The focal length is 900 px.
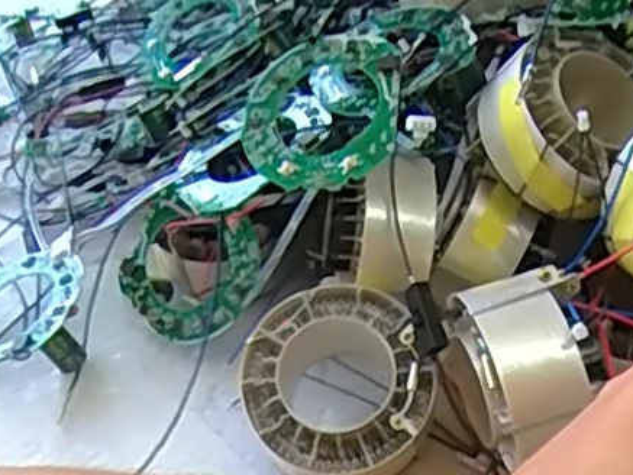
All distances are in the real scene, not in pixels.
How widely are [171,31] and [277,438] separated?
0.247m

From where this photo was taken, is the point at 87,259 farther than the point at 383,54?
Yes

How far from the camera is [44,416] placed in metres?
0.360

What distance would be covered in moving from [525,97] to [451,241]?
0.061 metres

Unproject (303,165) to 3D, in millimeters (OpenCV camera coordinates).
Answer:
(-5, -25, 319)

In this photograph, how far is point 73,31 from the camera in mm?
569

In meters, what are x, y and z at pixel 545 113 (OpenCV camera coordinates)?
(0.080, -0.043, 0.314)

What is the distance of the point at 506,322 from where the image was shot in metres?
0.286

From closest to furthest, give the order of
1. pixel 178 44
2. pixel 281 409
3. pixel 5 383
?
pixel 281 409 → pixel 5 383 → pixel 178 44

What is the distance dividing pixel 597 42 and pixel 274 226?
148 millimetres

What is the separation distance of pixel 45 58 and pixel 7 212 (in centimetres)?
14.8

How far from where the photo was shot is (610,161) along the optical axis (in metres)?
0.303

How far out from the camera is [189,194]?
35.3 cm

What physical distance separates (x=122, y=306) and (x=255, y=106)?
4.55 inches

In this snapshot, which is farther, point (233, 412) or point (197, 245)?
point (197, 245)

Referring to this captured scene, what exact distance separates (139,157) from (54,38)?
0.188 m

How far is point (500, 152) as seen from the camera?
31.9 centimetres

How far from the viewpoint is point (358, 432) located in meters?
0.298

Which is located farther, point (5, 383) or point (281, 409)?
point (5, 383)

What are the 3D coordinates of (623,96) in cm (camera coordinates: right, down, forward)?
(11.3, -5.2, 32.8)

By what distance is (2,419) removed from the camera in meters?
0.364

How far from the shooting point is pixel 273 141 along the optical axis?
0.331 metres

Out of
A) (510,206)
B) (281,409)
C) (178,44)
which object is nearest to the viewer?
(281,409)
